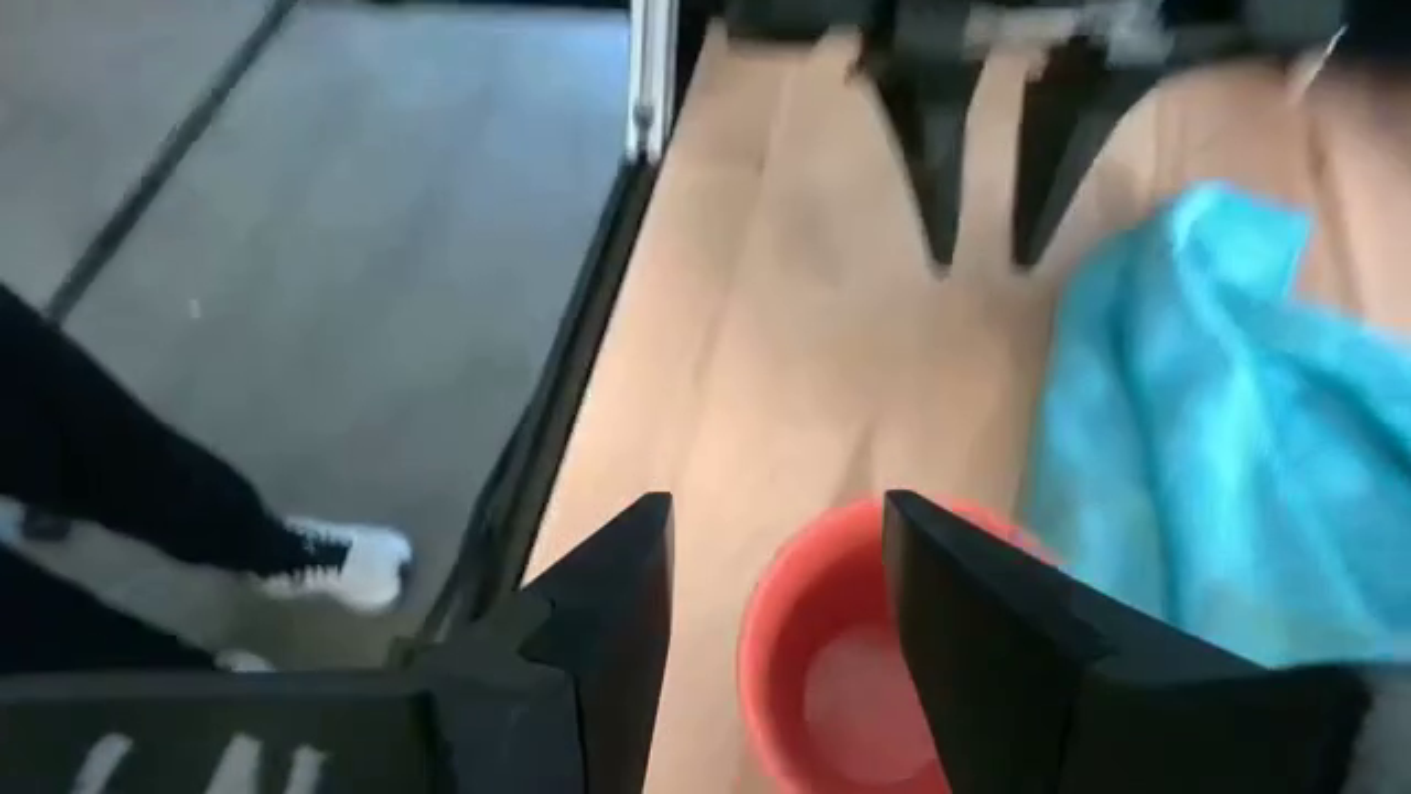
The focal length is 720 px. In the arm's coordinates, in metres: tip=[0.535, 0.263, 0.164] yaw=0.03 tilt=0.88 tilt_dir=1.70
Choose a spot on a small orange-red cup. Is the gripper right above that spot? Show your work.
Small orange-red cup: at (869, 660)
Spot straight below the gripper: (805, 678)
Offset right in the image ≈ 0.022 m
Offset up in the image ≈ 0.007 m
Image right, in the arm's axes = (cos(yaw), sin(yaw)) = (cos(0.03), sin(0.03)) = (1.000, 0.030)
Image up, in the arm's axes = (-sin(yaw), cos(yaw)) = (-0.030, 1.000)
Move = offset right · image right + offset up · image up = 0.022 · (1.000, 0.030) + 0.007 · (-0.030, 1.000) = (0.022, 0.008) m
Target = tip + move = (0.535, 0.263) + (0.022, 0.008) = (0.557, 0.271) m
Length of the move = √(0.022² + 0.008²) = 0.023 m
Lined up (within 0.02 m)? 0.023 ≥ 0.02, so no
